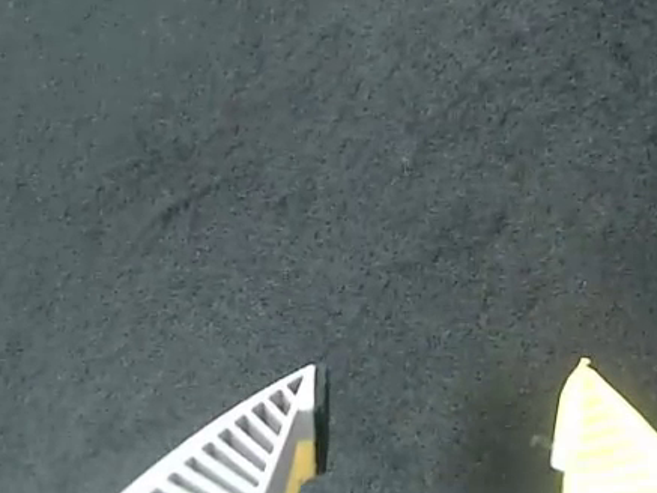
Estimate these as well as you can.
[request] Estimate the distance that separates pixel (293, 57) and pixel (426, 202).
1) 32 millimeters 2) 61 millimeters 3) 8 millimeters 4) 16 millimeters
[reply] 2) 61 millimeters
[request] From the viewpoint of this shot, is pixel (293, 57) under 330 millimeters away?
1) Yes 2) No
[reply] 1) Yes
[request] Give the depth of pixel (537, 108) relative to the camera.
1) 1495 millimeters 2) 733 millimeters 3) 360 millimeters 4) 176 millimeters
[reply] 4) 176 millimeters
